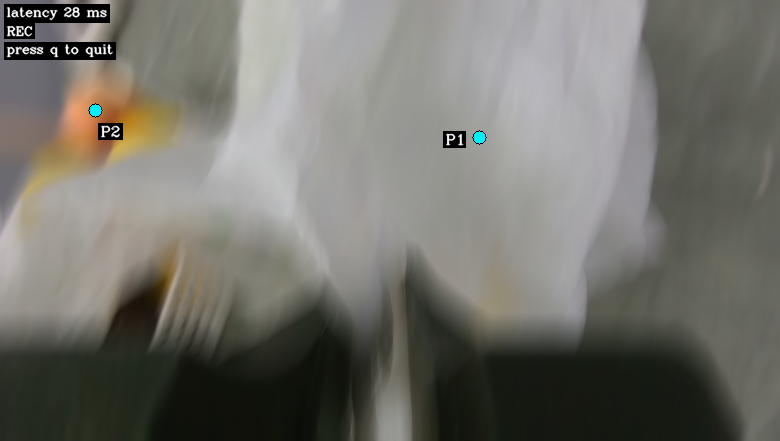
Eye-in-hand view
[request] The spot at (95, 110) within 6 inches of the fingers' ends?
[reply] no
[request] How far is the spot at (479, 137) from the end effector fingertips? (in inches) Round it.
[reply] 4 inches, roughly.
